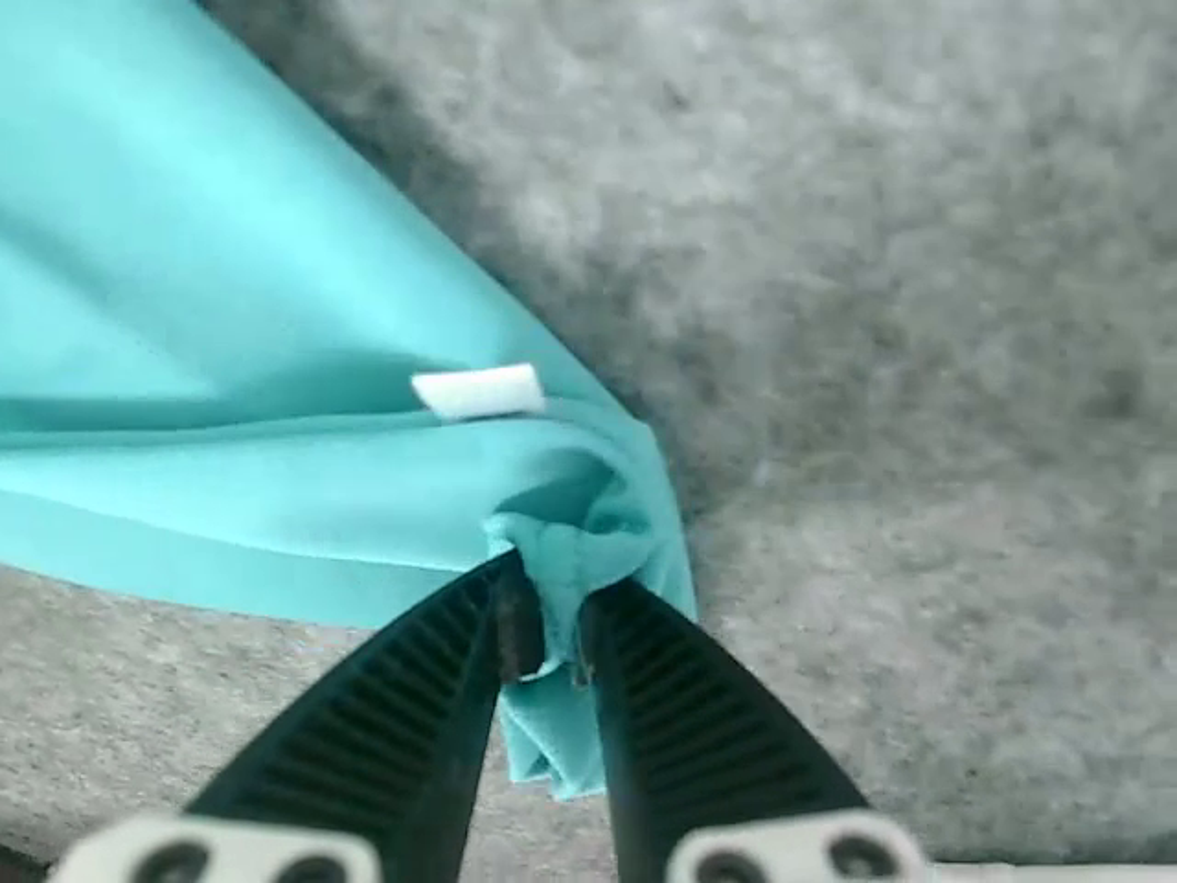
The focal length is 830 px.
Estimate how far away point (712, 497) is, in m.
0.133
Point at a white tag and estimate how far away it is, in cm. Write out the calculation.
Position in the image: (477, 390)
Endpoints: (419, 399), (542, 387)
Size in pixels = √((542 - 419)² + (399 - 387)²) = 124 px
True size ≈ 1.8 cm
Depth = focal length · true size / size in pixels = 830 · 1.8 / 124 = 12.0 cm
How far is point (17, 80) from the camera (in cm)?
9.7
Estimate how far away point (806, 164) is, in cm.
10.0
